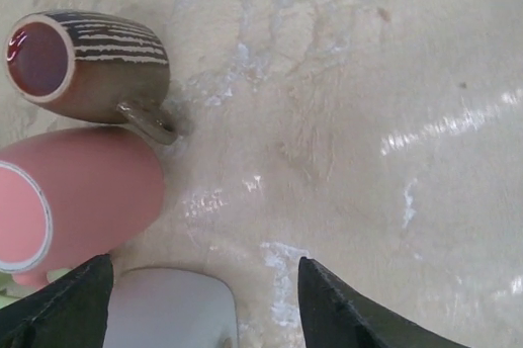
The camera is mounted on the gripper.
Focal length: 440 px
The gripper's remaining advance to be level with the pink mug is 6 centimetres.
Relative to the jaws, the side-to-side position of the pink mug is 7 centimetres to the left.
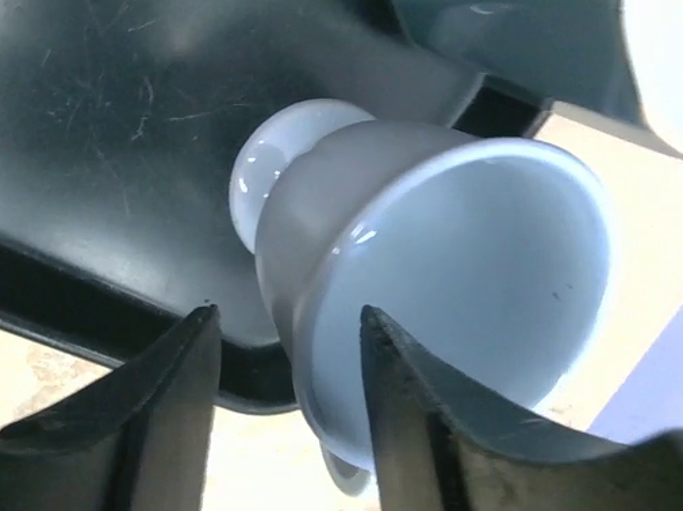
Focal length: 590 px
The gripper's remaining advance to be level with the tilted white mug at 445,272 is 3 centimetres.
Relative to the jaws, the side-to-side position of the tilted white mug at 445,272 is 5 centimetres to the right.
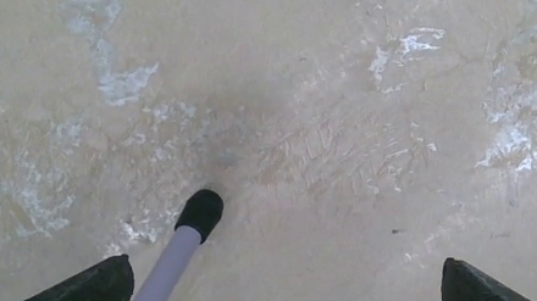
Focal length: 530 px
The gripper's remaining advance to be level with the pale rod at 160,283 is 4 centimetres.
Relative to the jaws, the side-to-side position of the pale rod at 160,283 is 6 centimetres to the left.
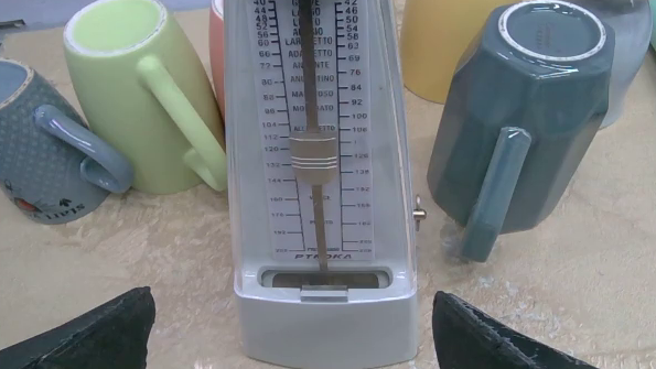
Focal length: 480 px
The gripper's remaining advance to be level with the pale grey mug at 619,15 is 19 centimetres.
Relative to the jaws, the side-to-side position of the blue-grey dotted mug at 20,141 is 16 centimetres to the left.
